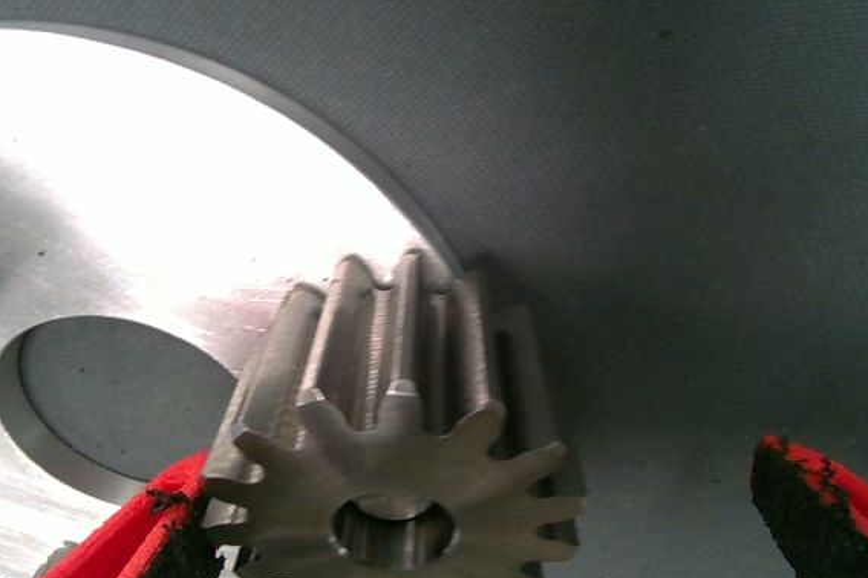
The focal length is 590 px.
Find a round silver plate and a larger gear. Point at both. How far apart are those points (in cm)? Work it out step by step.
Round silver plate: at (135, 182), depth ≈ 8.5 cm
Larger gear: at (372, 477), depth ≈ 7.0 cm
Gap across the image ≈ 5.3 cm
Depth gap = 8.5 − 7.0 = 1.5 cm
Total distance = √(gap across the image² + depth gap²) = √(5.3² + 1.5²) = 5.5 cm
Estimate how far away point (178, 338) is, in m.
0.108
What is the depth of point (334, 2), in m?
0.080
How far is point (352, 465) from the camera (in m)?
0.069
